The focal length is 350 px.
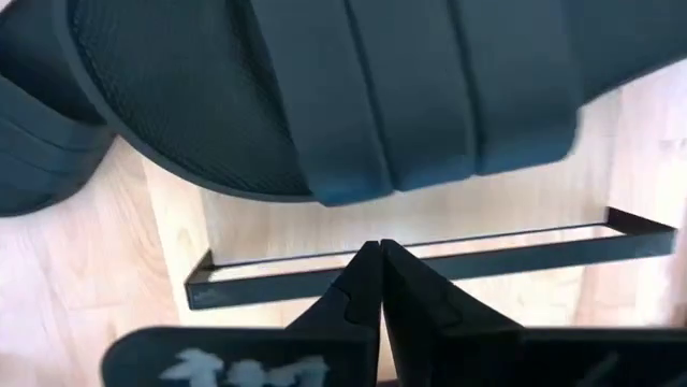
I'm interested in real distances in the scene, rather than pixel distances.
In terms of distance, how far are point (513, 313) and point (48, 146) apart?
428 millimetres

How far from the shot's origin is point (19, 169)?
234 millimetres

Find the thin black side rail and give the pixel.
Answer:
(515, 258)

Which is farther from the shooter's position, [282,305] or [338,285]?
[282,305]

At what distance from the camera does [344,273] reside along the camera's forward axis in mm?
80

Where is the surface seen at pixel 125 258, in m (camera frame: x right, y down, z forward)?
(-0.198, 0.058, 0.310)

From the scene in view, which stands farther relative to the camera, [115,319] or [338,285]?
[115,319]

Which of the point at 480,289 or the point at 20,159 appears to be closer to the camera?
the point at 20,159

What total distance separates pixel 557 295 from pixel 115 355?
0.421 m

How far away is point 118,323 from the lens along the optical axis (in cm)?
32.6

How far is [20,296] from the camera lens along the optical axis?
310 mm

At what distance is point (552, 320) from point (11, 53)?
0.527 m

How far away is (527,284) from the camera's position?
0.356 meters

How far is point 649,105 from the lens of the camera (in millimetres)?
317

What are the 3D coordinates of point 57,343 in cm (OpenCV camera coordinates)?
(-27.3, 14.2, 32.6)

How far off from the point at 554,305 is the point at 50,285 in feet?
1.618

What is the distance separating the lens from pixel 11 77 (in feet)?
0.782

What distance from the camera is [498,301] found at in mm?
358
